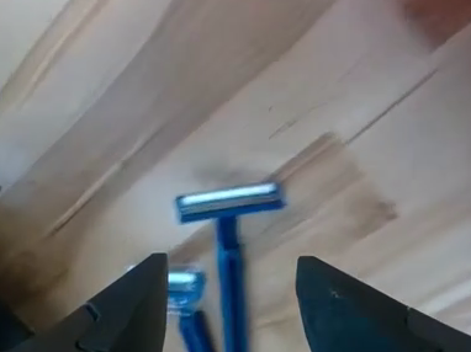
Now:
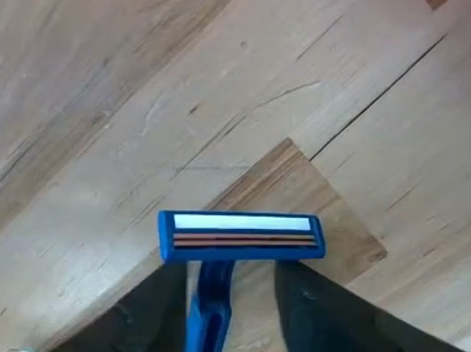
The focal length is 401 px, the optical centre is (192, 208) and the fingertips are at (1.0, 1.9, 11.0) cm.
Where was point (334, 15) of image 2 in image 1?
[362, 54]
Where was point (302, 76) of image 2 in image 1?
[341, 91]
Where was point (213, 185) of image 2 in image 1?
[276, 160]
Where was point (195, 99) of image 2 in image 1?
[269, 103]
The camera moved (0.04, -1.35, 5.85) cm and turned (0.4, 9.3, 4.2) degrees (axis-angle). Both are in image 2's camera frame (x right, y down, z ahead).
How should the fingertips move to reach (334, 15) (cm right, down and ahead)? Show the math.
Match in image 1: (362, 54)
Lens distortion: small
Without the rotation = (362, 54) rotated by (-0.4, -9.3, -4.2) degrees = (279, 56)
Parallax in x = 279 − 334 = -55 px
Pixels from centre = 279 − 192 = 87 px
Depth = (focal length × move right − pixels from centre × move ahead) ÷ parallax = (401 × 0.04 − 87 × 5.85) ÷ (-55) = (16.04 − 508.95) ÷ (-55) = -492.91 ÷ (-55) = 9.0 cm
Right of the camera = (x − centre x) × depth ÷ focal length = (334 − 192) × 9.0 ÷ 401 = 3.2 cm
Down from the camera = (y − centre y) × depth ÷ focal length = (15 − 208) × 9.0 ÷ 401 = -4.3 cm
Offset = (right, down, depth) − fingertips = (3.2, -4.3, 9.0) − (1.0, 1.9, 11.0) = (2.2, -6.2, -2.0) cm
Is that point where the fingertips would close? no
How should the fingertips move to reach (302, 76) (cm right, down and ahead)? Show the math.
Match in image 1: (341, 91)
Lens distortion: small
Without the rotation = (341, 91) rotated by (-0.4, -9.3, -4.2) degrees = (262, 91)
Parallax in x = 262 − 302 = -40 px
Pixels from centre = 262 − 192 = 70 px
Depth = (focal length × move right − pixels from centre × move ahead) ÷ parallax = (401 × 0.04 − 70 × 5.85) ÷ (-40) = (16.04 − 409.5) ÷ (-40) = -393.46 ÷ (-40) = 9.8 cm
Right of the camera = (x − centre x) × depth ÷ focal length = (302 − 192) × 9.8 ÷ 401 = 2.7 cm
Down from the camera = (y − centre y) × depth ÷ focal length = (76 − 208) × 9.8 ÷ 401 = -3.2 cm
Offset = (right, down, depth) − fingertips = (2.7, -3.2, 9.8) − (1.0, 1.9, 11.0) = (1.7, -5.1, -1.2) cm
Is that point where the fingertips would close? no
